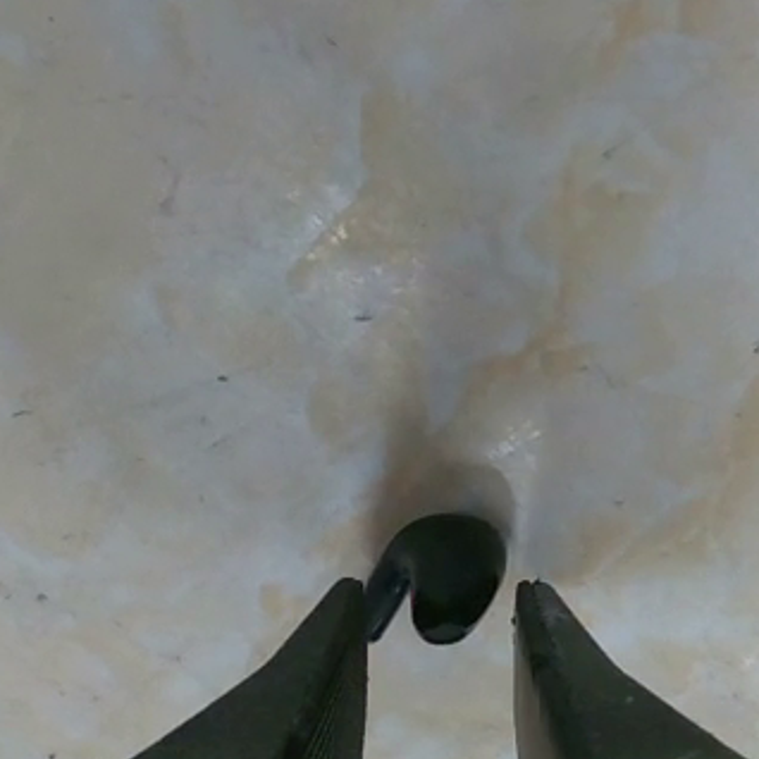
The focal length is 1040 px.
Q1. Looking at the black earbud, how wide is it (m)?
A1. 0.021 m

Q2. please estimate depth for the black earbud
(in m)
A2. 0.149 m

